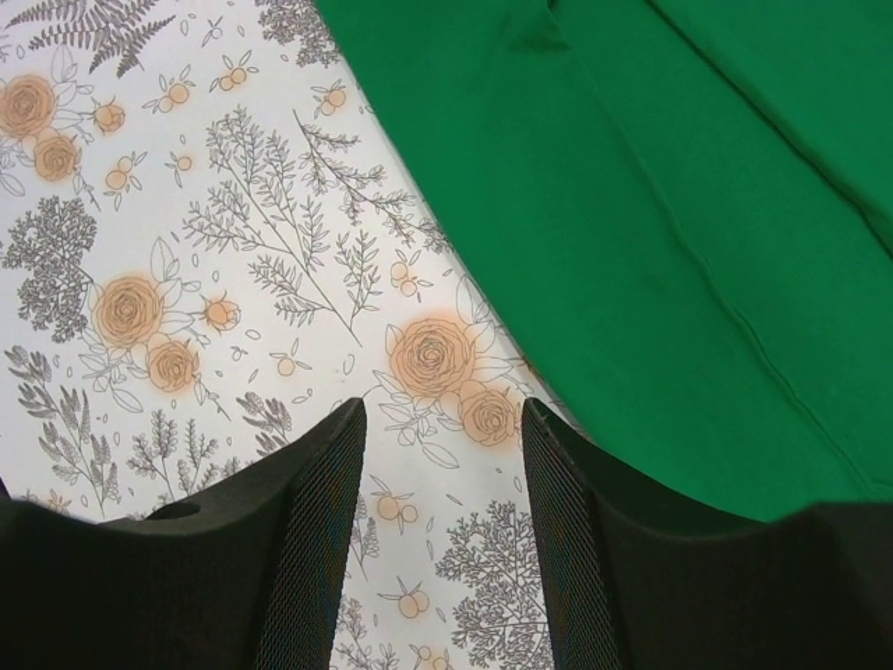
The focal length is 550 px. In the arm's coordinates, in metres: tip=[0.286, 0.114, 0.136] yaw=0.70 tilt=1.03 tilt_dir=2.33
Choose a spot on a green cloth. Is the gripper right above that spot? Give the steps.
Green cloth: pixel (680, 257)
Where the gripper would land: (471, 417)
Gap right in the image ≈ 0.101 m
Gap up in the image ≈ 0.076 m
Image right, in the arm's axes = (cos(yaw), sin(yaw)) = (cos(0.70), sin(0.70)) = (0.765, 0.644)
Image up, in the arm's axes = (-sin(yaw), cos(yaw)) = (-0.644, 0.765)
Move = gap right × image right + gap up × image up = 0.101 × (0.765, 0.644) + 0.076 × (-0.644, 0.765) = (0.028, 0.123) m
Goal = tip + move = (0.286, 0.114) + (0.028, 0.123) = (0.314, 0.237) m
Distance to move = √(0.028² + 0.123²) = 0.126 m
Lined up (within 0.02 m)? 0.126 ≥ 0.02, so no
